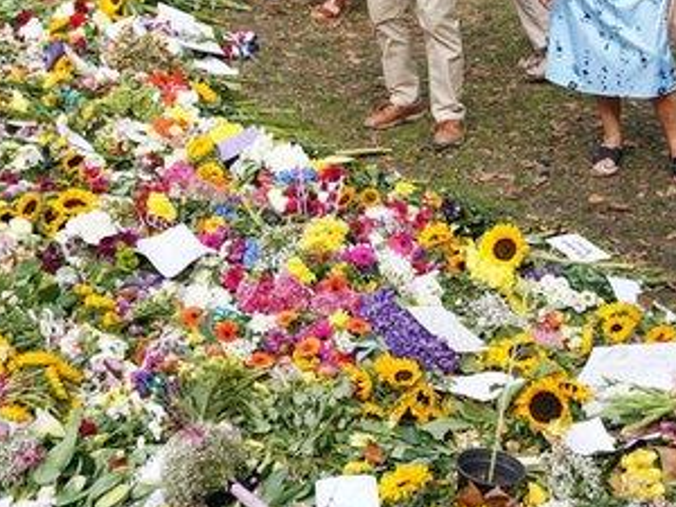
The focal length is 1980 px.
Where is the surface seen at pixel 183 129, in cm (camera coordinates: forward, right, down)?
(846, -66, -53)

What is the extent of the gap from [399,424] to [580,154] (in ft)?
10.7

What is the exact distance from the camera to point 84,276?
6.93 metres

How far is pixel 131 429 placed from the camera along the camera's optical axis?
5866mm

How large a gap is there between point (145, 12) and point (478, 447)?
557 centimetres

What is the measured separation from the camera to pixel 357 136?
9378mm

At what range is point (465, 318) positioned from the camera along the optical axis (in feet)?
22.0

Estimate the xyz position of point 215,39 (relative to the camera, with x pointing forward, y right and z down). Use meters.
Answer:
(10.52, -0.65, -1.14)

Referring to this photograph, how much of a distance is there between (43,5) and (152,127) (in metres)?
2.37

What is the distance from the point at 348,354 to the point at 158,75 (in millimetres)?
3444

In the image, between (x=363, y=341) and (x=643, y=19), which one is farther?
(x=643, y=19)

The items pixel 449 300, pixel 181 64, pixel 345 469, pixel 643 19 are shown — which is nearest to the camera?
pixel 345 469

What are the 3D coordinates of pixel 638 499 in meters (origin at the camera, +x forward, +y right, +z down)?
(5.36, 0.81, 0.66)

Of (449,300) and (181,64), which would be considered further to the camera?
(181,64)

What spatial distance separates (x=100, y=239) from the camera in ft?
23.3

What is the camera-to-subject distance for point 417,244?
7.21 metres

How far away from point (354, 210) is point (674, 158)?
1703 mm

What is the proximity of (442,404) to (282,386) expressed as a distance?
1.60ft

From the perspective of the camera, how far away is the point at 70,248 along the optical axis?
708cm

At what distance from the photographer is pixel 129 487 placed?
5.49 metres

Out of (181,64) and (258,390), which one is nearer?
(258,390)

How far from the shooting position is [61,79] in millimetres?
9007

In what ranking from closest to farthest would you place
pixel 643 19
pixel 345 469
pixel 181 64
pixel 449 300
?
pixel 345 469 → pixel 449 300 → pixel 643 19 → pixel 181 64
